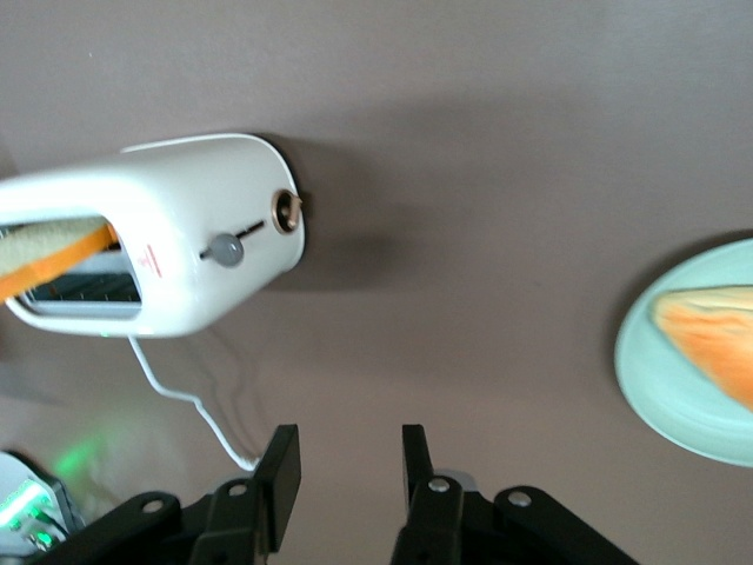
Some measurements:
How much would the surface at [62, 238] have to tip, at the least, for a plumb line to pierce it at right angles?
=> 81°
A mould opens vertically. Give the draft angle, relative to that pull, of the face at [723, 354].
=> 85°
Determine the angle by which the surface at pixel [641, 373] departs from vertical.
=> 72°
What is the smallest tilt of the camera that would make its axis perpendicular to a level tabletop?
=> 32°
